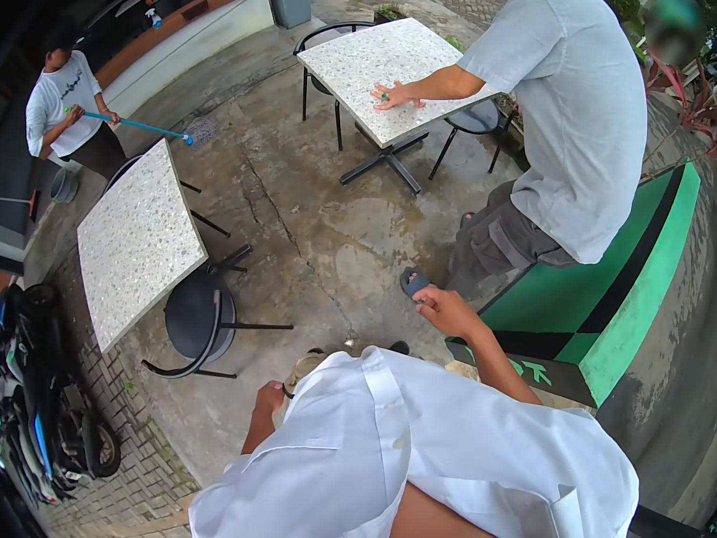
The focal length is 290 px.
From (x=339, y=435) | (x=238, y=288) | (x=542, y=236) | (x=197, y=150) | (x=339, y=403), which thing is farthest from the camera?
(x=197, y=150)

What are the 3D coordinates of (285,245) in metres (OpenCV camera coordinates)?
(-0.416, -0.136, 1.588)

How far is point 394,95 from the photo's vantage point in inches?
30.36

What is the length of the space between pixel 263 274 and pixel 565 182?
1.447 meters

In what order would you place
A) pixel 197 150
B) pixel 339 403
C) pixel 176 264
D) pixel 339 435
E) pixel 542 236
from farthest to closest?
pixel 197 150, pixel 176 264, pixel 542 236, pixel 339 403, pixel 339 435

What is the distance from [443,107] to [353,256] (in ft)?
2.996

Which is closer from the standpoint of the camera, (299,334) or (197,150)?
(299,334)

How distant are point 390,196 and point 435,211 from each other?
0.901ft

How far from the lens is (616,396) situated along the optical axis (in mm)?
1769

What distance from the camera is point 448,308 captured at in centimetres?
50.0

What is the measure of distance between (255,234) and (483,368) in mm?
1448

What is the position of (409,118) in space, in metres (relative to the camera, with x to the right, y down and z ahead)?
(0.157, -0.495, 0.841)

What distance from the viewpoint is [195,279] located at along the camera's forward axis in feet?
3.552

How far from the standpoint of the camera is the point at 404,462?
0.202 metres

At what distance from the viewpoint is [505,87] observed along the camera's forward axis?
0.415m

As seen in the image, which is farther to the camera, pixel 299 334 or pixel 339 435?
pixel 299 334

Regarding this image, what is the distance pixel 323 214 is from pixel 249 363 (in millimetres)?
937

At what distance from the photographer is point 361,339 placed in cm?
146.9

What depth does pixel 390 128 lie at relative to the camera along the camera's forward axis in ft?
2.739

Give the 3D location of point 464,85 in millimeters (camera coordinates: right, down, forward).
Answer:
(213, -394, 489)

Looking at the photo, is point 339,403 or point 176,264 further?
point 176,264

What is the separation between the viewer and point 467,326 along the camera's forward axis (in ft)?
1.555

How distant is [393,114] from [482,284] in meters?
1.092
